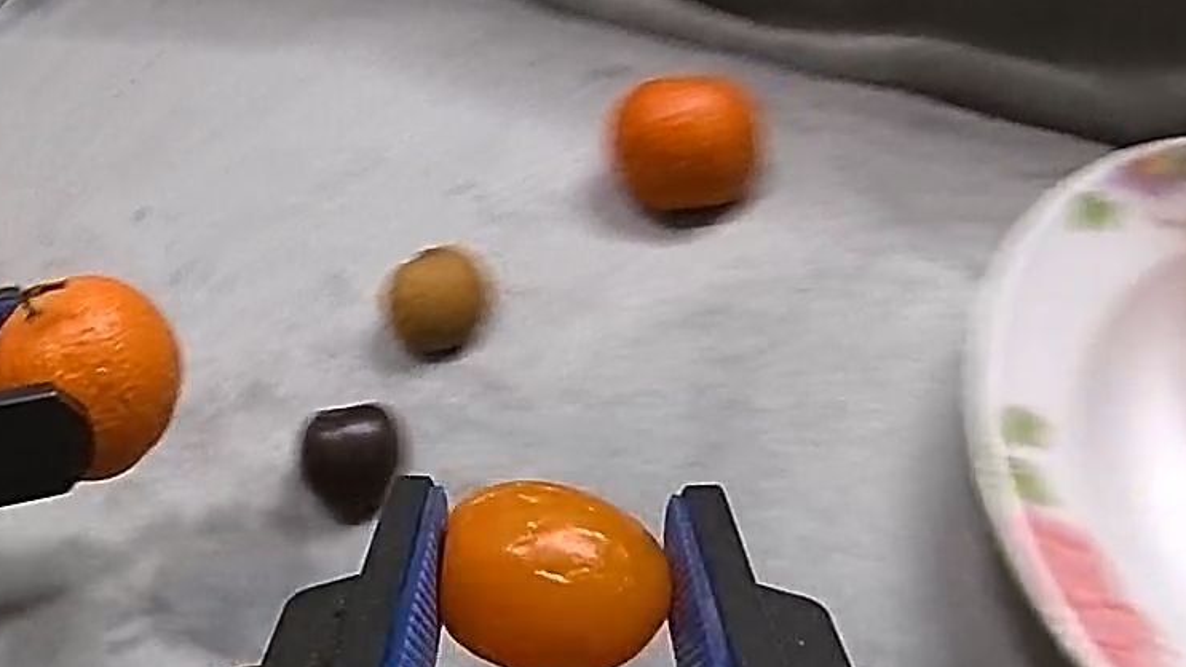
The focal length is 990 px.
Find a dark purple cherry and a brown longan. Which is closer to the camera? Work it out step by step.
Dark purple cherry: pixel (351, 453), depth ≈ 20.3 cm
Brown longan: pixel (439, 302), depth ≈ 23.2 cm
Depths: 20.3 < 23.2
Closer: dark purple cherry
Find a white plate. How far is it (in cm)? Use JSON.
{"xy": [1099, 469], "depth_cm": 17.4}
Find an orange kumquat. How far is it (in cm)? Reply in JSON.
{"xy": [556, 576], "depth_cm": 10.5}
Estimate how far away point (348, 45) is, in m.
0.35
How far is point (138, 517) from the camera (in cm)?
21.6
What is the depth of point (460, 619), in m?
0.11
